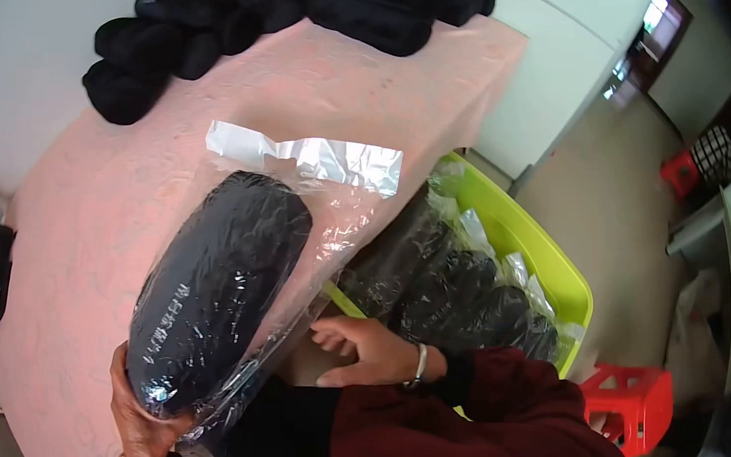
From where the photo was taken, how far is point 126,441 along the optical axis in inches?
7.08

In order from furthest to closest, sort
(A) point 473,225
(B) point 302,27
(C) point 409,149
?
1. (A) point 473,225
2. (B) point 302,27
3. (C) point 409,149

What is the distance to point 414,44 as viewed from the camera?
1.883 feet

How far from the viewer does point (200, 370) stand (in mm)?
224

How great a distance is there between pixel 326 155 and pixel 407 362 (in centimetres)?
25.0

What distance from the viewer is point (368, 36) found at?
58.0cm

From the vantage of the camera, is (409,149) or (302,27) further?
(302,27)

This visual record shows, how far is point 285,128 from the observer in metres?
0.477

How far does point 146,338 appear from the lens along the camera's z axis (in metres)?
0.212

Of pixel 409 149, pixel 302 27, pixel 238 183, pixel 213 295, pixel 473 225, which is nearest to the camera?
pixel 213 295

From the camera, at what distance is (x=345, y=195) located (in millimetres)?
351

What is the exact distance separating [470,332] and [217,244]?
609mm

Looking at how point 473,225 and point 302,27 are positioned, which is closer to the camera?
point 302,27

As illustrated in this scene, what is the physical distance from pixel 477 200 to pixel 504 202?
86 millimetres

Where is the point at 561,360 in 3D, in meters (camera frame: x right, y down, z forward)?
(0.538, 0.324, 0.624)

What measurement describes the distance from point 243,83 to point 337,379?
55.6 cm

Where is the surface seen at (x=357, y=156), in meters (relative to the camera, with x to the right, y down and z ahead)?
(-0.008, -0.083, 0.341)

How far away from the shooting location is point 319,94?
1.691 ft

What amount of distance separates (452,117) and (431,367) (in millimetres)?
450

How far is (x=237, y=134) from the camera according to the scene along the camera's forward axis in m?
0.368

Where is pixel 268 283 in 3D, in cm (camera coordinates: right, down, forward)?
(-9.3, 5.2, 27.7)

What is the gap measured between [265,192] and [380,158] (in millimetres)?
133
